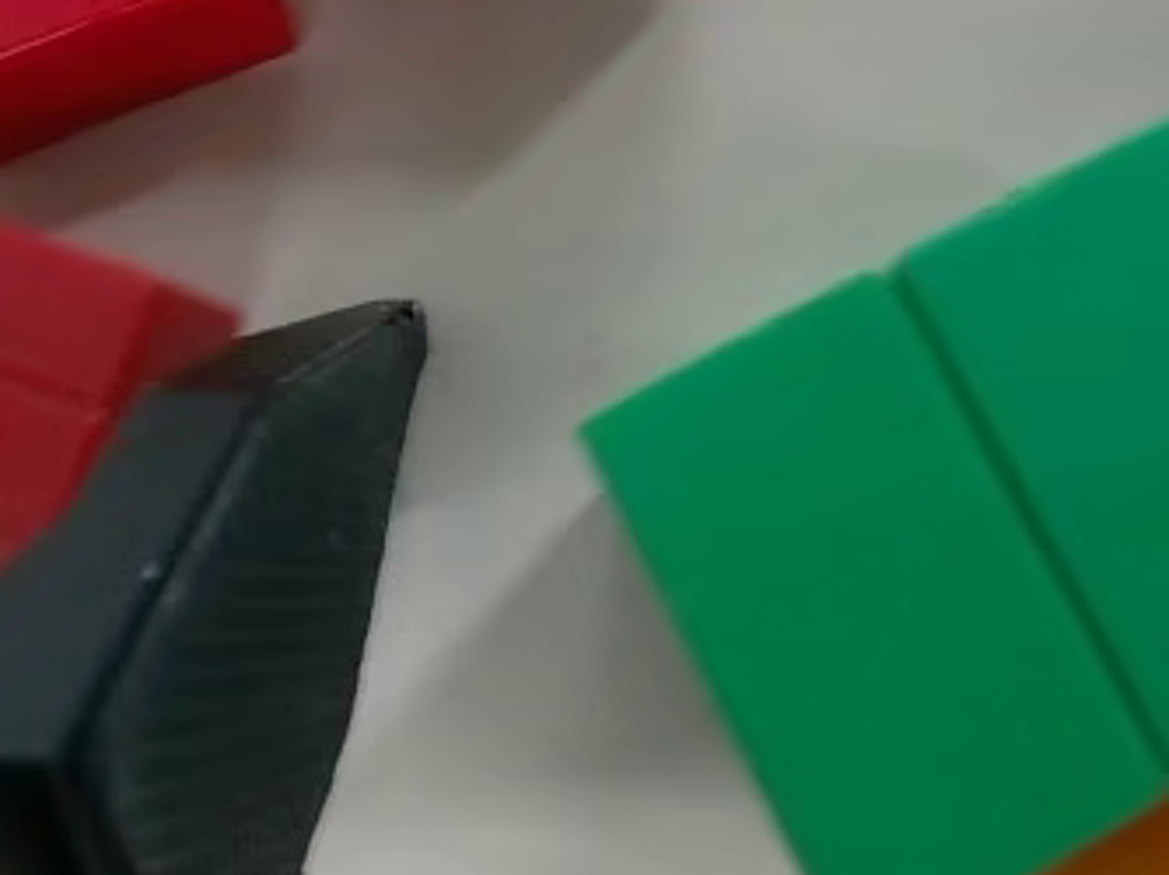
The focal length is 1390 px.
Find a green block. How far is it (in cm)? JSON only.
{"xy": [943, 740], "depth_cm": 7.3}
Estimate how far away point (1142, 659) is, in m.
0.07
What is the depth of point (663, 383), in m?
0.08
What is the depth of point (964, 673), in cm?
7.4
